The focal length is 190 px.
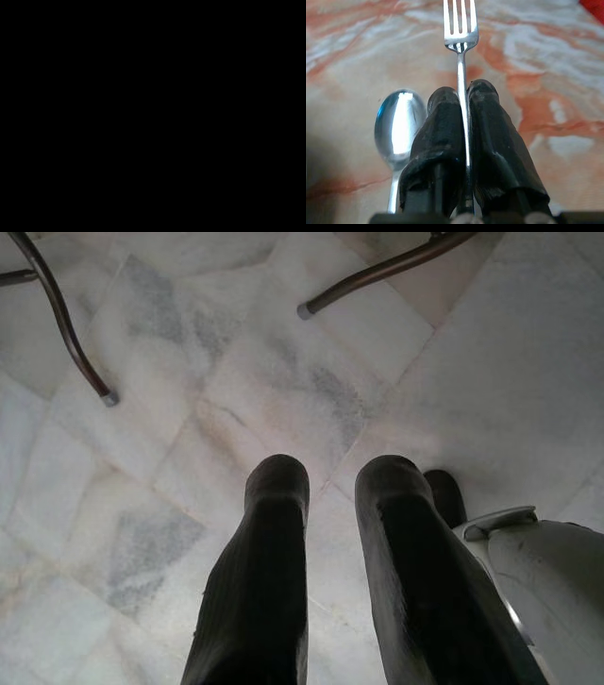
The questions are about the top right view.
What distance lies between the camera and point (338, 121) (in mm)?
158

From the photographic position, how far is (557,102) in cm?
16.8

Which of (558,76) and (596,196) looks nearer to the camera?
(596,196)

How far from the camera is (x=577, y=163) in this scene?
0.442 ft

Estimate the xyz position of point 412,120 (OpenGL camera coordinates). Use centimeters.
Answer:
(-3.0, -0.8, -13.2)

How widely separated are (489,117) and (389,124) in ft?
0.289

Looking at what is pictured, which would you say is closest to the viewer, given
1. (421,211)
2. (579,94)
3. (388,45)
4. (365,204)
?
(421,211)

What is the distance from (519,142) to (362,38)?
241 millimetres

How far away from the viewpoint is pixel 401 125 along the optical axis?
0.423ft

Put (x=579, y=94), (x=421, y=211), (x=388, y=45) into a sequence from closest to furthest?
(x=421, y=211), (x=579, y=94), (x=388, y=45)

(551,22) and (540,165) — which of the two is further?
(551,22)

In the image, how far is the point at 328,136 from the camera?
150mm

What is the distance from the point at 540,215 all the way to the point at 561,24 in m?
0.270

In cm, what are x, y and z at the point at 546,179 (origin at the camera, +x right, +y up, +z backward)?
(6.4, -4.8, -12.8)

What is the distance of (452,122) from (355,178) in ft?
0.337

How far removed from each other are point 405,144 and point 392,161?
0.048ft

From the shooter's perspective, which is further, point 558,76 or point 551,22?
point 551,22

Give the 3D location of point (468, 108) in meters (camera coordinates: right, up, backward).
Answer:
(0.006, 0.001, -0.087)

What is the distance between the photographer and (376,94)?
175mm

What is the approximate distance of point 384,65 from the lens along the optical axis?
7.91 inches

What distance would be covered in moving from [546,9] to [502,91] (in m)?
0.185

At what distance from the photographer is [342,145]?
0.144 metres

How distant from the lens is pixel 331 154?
141 mm
